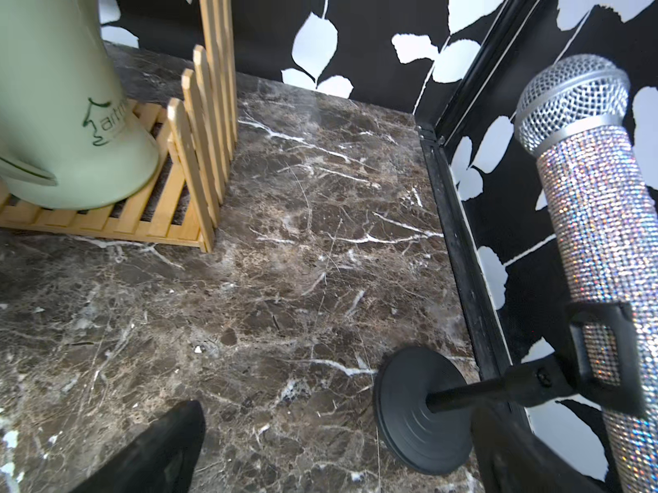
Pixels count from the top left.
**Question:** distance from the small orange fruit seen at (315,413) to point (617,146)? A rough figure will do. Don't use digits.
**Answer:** No small orange fruit in view.

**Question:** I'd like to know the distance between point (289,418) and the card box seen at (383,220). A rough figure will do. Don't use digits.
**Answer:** Card box not found.

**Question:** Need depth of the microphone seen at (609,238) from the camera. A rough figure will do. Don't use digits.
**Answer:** Five inches.

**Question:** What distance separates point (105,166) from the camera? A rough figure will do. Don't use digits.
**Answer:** Eleven inches.

